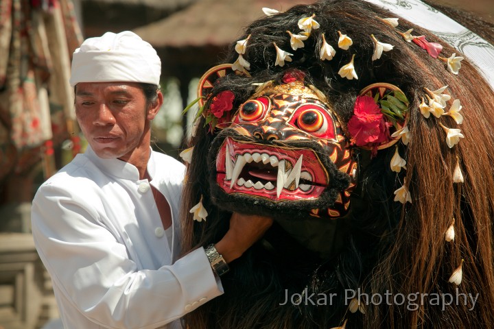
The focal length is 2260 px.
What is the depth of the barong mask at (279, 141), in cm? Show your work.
Edge pixels: (207, 161), (356, 161)
Actual size: about 26.6 cm
Size in the image = 356 - 207 = 149 px
Distance = focal length * actual size / size in the image = 2260 * 26.6 / 149 = 403.5 cm
